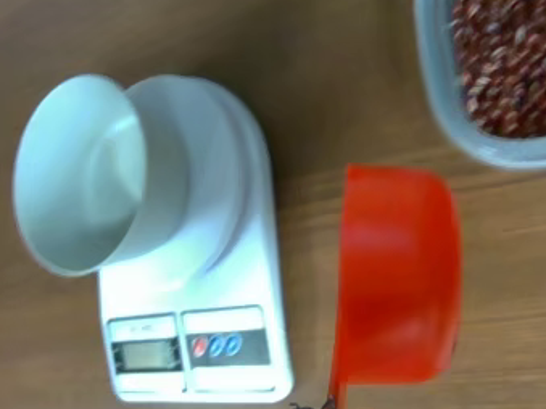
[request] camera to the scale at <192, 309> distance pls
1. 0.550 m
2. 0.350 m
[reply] 2.
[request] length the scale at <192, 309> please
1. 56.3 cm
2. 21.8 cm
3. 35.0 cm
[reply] 2.
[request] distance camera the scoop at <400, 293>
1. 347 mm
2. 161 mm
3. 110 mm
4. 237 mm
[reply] 3.
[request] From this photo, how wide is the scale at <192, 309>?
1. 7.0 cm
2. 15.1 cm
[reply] 2.
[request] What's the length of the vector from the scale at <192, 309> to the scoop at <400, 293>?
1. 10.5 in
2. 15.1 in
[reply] 1.
